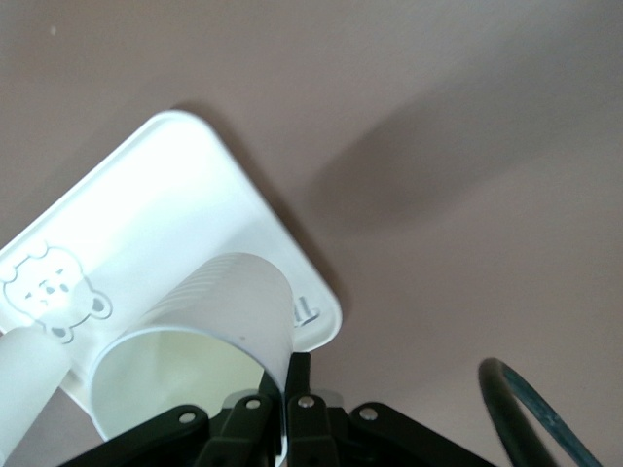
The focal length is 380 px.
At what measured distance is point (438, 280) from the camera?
0.956ft

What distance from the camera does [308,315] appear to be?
0.315 m

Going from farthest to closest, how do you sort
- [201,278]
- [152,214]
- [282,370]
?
[152,214] > [201,278] > [282,370]

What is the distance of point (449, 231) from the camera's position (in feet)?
0.903

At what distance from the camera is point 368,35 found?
0.235 m

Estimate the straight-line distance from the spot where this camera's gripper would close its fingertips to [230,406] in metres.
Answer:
0.042

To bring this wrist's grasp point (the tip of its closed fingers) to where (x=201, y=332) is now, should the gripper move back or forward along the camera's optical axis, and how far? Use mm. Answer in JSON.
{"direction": "back", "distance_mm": 47}

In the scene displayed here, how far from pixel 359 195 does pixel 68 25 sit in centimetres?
23.5

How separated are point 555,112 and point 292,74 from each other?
17.0cm

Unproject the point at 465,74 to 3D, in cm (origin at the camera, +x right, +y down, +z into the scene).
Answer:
(9.6, -10.1, 23.5)

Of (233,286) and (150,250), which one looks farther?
(150,250)

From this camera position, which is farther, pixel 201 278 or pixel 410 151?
pixel 410 151

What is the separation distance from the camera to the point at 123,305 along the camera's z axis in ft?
1.122

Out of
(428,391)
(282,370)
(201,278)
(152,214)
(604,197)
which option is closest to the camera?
(282,370)

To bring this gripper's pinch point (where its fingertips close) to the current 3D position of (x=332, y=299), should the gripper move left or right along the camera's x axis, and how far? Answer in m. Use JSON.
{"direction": "right", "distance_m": 0.026}

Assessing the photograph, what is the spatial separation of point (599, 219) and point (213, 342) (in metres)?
0.263

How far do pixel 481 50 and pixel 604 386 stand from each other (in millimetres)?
283

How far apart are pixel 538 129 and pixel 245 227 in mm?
213

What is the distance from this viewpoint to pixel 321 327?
31.6cm

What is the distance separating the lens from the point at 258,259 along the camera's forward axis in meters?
0.197

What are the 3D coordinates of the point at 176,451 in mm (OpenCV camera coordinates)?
(-37, 59, 102)

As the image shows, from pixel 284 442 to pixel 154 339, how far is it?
7.1 centimetres

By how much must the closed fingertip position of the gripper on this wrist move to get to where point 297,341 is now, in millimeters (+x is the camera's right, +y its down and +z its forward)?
(-3, 32, 162)

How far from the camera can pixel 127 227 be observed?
1.011 ft

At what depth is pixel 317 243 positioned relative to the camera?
0.295 metres

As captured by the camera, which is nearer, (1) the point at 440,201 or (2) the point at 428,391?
(1) the point at 440,201

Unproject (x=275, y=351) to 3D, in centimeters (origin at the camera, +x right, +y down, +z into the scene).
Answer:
(-1.3, 4.1, 13.2)
